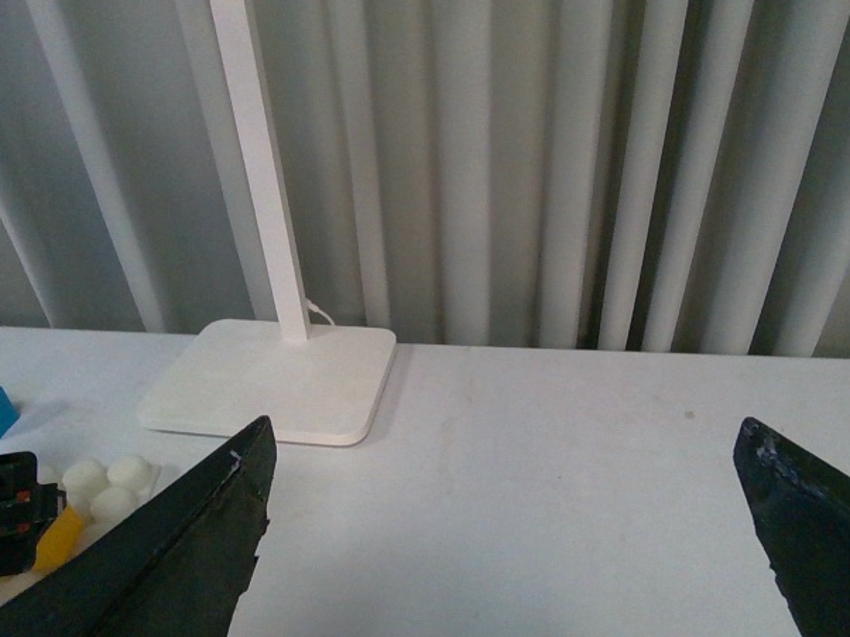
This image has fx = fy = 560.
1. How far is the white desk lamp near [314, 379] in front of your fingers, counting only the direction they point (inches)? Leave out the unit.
13.4
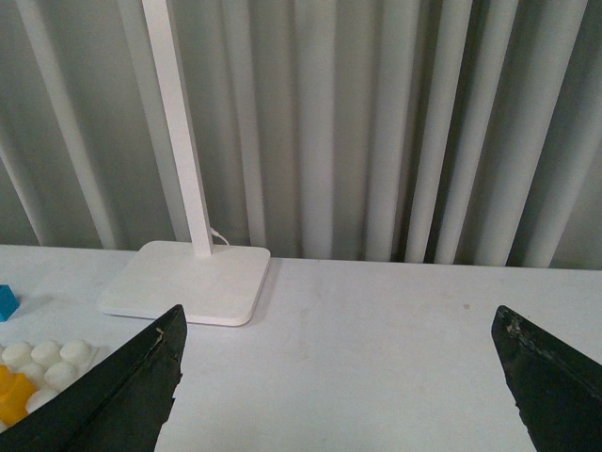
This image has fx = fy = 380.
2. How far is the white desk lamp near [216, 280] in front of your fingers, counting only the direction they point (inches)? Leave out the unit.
13.4
